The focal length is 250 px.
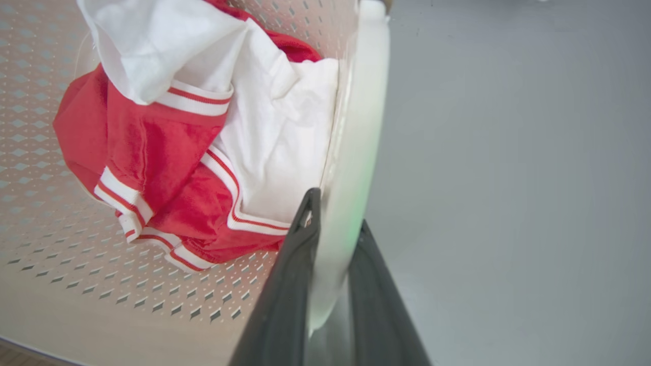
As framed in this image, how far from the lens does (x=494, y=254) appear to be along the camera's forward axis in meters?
0.316

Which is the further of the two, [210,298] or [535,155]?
[535,155]

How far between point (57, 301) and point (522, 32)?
53.6 centimetres

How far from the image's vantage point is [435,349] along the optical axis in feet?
1.020

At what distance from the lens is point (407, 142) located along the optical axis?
1.064 ft

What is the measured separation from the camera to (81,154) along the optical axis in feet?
0.648

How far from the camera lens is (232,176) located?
0.194 metres

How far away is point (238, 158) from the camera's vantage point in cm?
19.3

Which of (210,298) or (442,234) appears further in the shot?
(442,234)

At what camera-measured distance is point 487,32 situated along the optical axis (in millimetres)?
315

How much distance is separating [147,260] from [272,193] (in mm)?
125

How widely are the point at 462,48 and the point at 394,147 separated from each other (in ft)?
0.506

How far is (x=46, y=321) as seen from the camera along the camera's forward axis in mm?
145

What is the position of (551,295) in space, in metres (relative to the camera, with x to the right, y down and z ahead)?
(0.290, 0.145, 0.312)

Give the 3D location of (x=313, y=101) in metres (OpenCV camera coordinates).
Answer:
(-0.009, -0.062, 0.192)

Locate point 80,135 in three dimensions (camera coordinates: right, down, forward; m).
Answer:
(-0.199, -0.039, 0.195)

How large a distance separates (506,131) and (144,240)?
1.345 feet

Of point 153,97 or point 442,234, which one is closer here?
point 153,97

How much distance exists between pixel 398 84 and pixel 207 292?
311 mm

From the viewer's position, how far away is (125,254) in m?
0.210

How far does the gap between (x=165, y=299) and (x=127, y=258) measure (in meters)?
0.057
